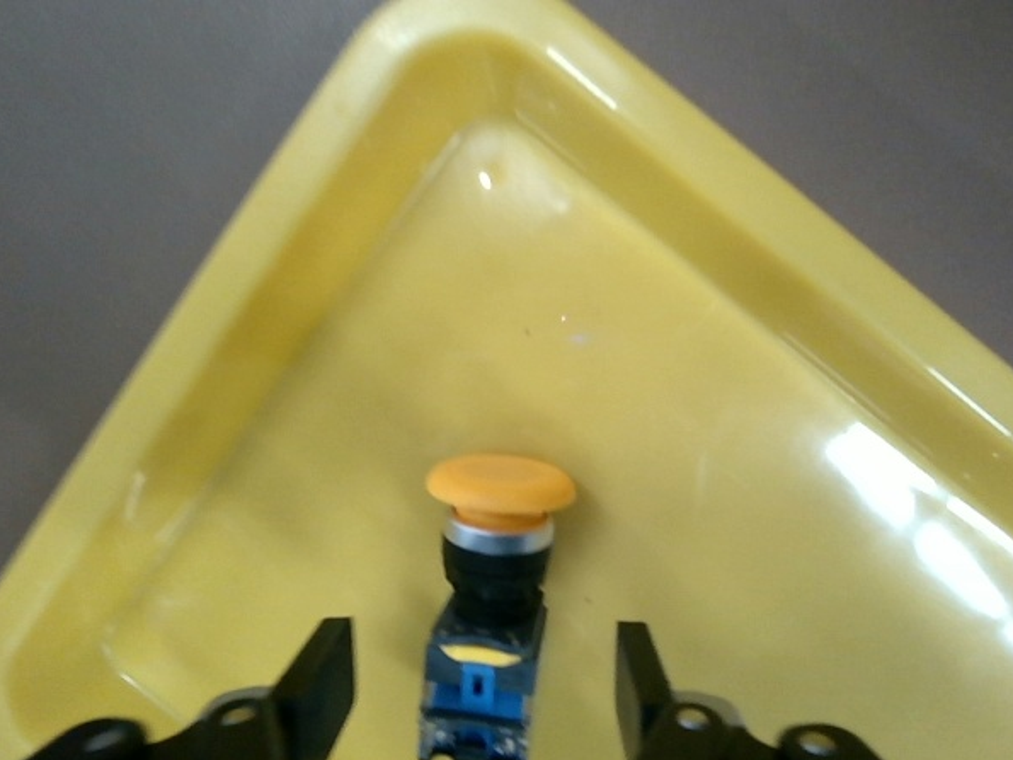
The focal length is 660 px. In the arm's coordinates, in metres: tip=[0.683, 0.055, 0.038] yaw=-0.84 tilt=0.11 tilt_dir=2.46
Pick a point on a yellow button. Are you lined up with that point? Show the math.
Yellow button: pixel (489, 639)
Spot straight below the gripper: (488, 651)
Error right in the image ~ 0.000 m
Error up in the image ~ 0.003 m
Image right, in the arm's axes = (cos(yaw), sin(yaw)) = (cos(-0.84), sin(-0.84)) = (0.667, -0.745)
Image up, in the arm's axes = (-sin(yaw), cos(yaw)) = (0.745, 0.667)
Move = error right * image right + error up * image up = 0.000 * (0.667, -0.745) + 0.003 * (0.745, 0.667) = (0.002, 0.002) m
Target = tip + move = (0.683, 0.055) + (0.002, 0.002) = (0.685, 0.057) m
Distance to move = sqrt(0.002**2 + 0.002**2) = 0.003 m
Lined up (within 0.02 m)? 0.003 < 0.02, so yes
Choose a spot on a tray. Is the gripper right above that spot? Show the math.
Tray: pixel (748, 288)
Spot straight below the gripper: (488, 651)
Error right in the image ~ 0.065 m
Error up in the image ~ 0.089 m
Image right, in the arm's axes = (cos(yaw), sin(yaw)) = (cos(-0.84), sin(-0.84)) = (0.667, -0.745)
Image up, in the arm's axes = (-sin(yaw), cos(yaw)) = (0.745, 0.667)
Move = error right * image right + error up * image up = 0.065 * (0.667, -0.745) + 0.089 * (0.745, 0.667) = (0.110, 0.011) m
Target = tip + move = (0.683, 0.055) + (0.110, 0.011) = (0.793, 0.066) m
Distance to move = sqrt(0.110**2 + 0.011**2) = 0.111 m
Lined up (within 0.02 m)? 0.111 >= 0.02, so no
